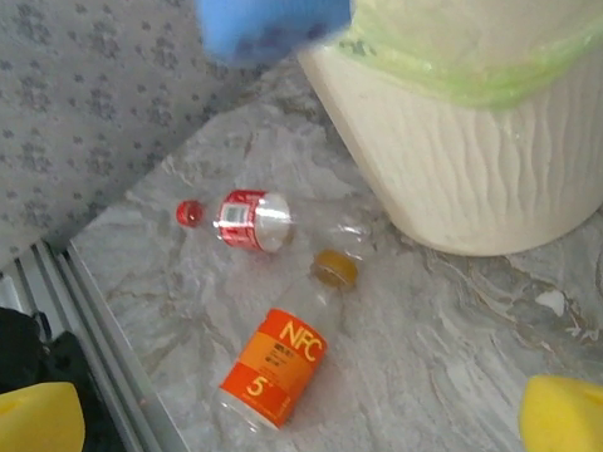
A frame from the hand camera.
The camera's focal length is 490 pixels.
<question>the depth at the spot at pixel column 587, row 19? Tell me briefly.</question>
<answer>It's about 22.7 cm away.</answer>
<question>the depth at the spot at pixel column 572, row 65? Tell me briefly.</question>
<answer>It's about 25.9 cm away.</answer>
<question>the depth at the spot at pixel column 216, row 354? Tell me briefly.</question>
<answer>It's about 46.8 cm away.</answer>
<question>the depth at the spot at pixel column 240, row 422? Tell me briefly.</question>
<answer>It's about 41.7 cm away.</answer>
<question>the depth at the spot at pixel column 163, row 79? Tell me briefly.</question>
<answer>It's about 71.5 cm away.</answer>
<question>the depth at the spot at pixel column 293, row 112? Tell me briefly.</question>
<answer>It's about 65.2 cm away.</answer>
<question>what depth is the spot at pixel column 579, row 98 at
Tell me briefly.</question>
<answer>The depth is 28.5 cm.</answer>
